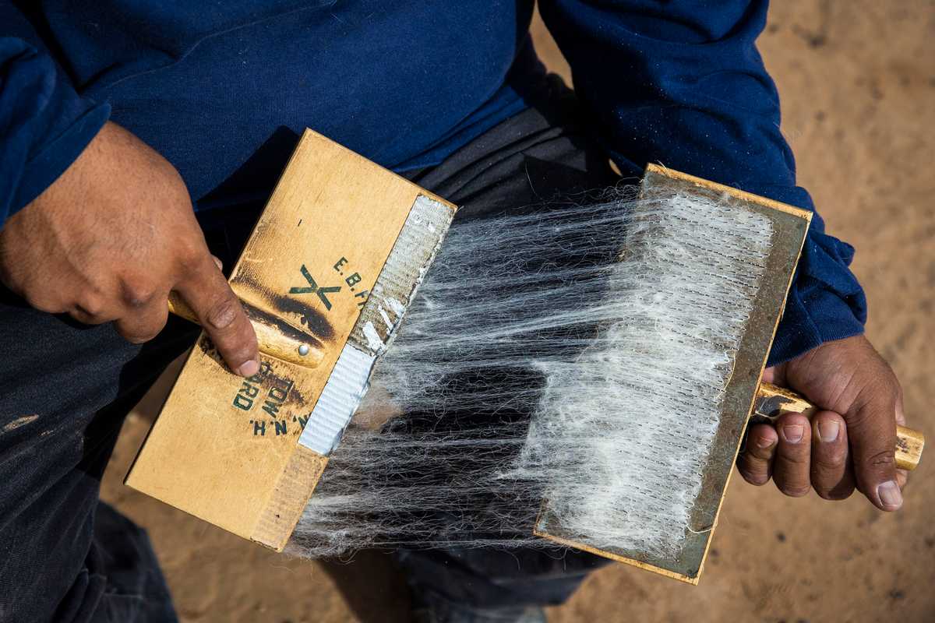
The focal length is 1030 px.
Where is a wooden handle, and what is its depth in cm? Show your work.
Location: (799, 403)
Edges: (757, 396), (920, 452)
Size in the image = sqrt((920 - 757)**2 + (452 - 396)**2) = 172 px
Actual size ~ 9.8 cm
Distance from the camera = focal length * actual size / size in the image = 1030 * 9.8 / 172 = 58.7 cm
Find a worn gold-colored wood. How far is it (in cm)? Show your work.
Location: (289, 310)
Edges: (202, 518), (359, 156)
Size in the image = sqrt((359 - 202)**2 + (518 - 156)**2) = 395 px
Actual size ~ 21.5 cm
Distance from the camera = focal length * actual size / size in the image = 1030 * 21.5 / 395 = 56.1 cm
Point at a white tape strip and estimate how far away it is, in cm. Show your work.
Location: (337, 401)
Edges: (314, 450), (361, 351)
Size in the image = sqrt((361 - 314)**2 + (450 - 351)**2) = 110 px
Actual size ~ 6.1 cm
Distance from the camera = focal length * actual size / size in the image = 1030 * 6.1 / 110 = 57.1 cm
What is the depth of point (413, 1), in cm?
58.8
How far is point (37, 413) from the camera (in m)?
0.583
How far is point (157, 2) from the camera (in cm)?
51.2
